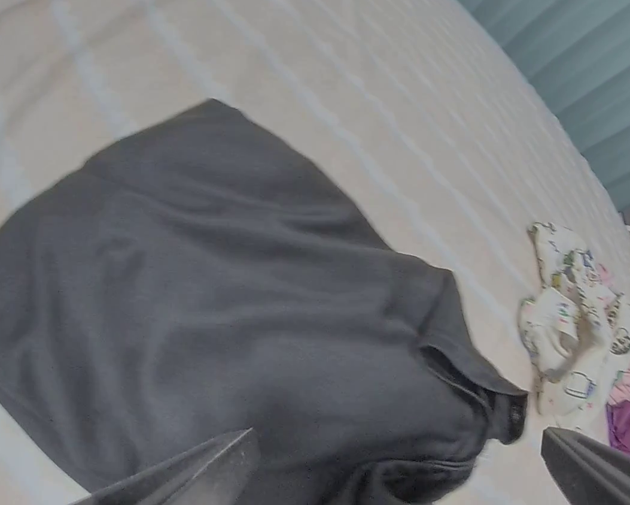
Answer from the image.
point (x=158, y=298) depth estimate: 14.0 centimeters
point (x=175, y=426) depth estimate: 11.7 centimeters
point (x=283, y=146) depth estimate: 18.0 centimeters
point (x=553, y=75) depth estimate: 98.2 centimeters
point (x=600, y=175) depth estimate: 103.7 centimeters
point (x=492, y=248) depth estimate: 30.4 centimeters
